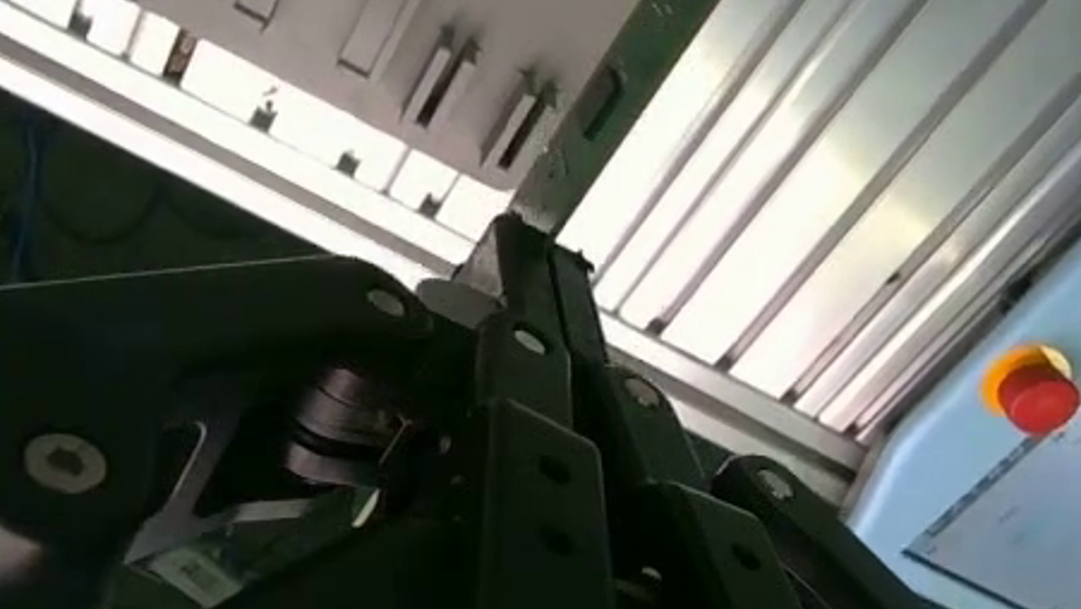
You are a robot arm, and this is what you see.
1. How much is the width of the red button at (1036, 399) (centimeters)?
3.0 centimetres
